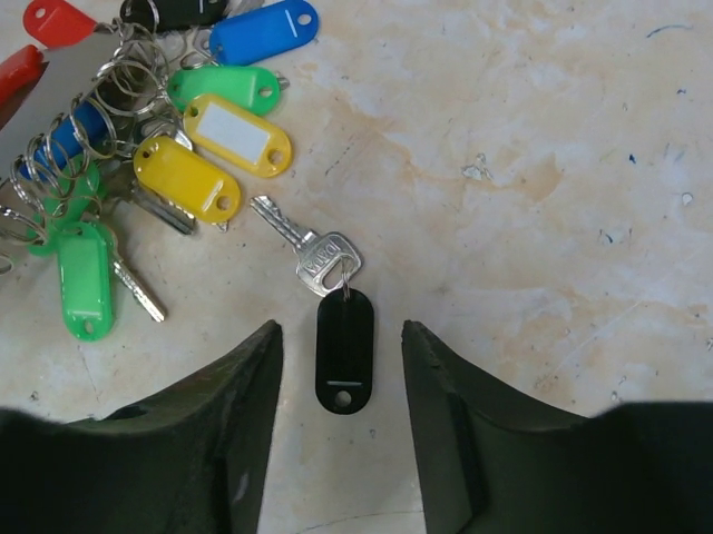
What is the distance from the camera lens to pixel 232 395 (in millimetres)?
87

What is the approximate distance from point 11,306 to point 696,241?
11.05 inches

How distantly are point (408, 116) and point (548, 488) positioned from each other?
16.1 cm

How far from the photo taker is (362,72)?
0.186 m

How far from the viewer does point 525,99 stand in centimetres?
18.0

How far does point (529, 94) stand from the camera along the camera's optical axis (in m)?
0.180

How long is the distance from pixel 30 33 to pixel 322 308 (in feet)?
0.606

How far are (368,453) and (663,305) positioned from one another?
0.127 metres

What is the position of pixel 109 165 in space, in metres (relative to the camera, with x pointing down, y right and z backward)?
(-0.042, -0.098, -0.171)

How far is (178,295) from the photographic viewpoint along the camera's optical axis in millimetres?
179

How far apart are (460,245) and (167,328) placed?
0.123 m

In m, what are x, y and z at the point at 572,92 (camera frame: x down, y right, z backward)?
(-0.074, 0.089, -0.179)

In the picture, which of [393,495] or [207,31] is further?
[207,31]

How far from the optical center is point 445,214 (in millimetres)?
176

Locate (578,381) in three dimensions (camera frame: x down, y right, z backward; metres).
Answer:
(0.042, 0.085, -0.165)

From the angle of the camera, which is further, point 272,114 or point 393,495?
point 272,114

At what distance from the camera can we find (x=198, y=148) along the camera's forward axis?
186 millimetres

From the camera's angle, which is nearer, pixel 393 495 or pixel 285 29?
pixel 393 495

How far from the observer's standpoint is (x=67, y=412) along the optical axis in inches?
6.89

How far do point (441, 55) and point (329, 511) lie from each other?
190 millimetres

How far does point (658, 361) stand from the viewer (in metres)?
0.164
